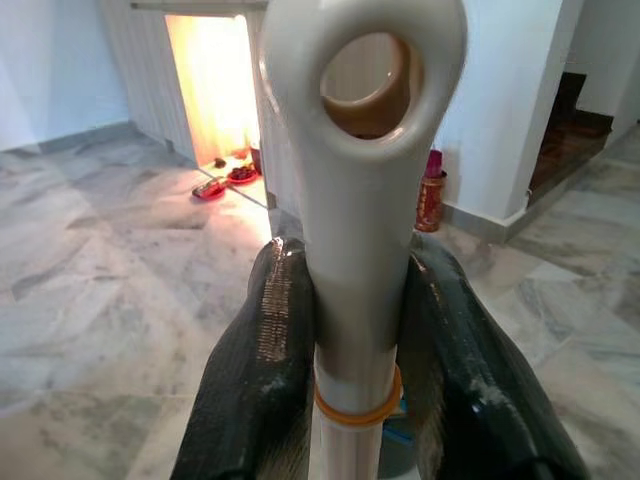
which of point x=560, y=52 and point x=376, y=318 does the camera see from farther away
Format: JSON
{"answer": "point x=560, y=52"}
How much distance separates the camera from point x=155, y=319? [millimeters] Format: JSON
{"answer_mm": 1195}
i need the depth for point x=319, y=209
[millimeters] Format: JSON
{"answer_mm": 70}
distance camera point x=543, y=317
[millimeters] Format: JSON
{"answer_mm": 1156}
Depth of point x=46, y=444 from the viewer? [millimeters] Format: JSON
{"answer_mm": 899}
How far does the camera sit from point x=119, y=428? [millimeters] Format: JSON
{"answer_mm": 921}
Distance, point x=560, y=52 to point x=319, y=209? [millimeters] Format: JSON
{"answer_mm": 1380}
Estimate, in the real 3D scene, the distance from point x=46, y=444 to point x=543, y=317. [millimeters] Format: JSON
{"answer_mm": 1281}
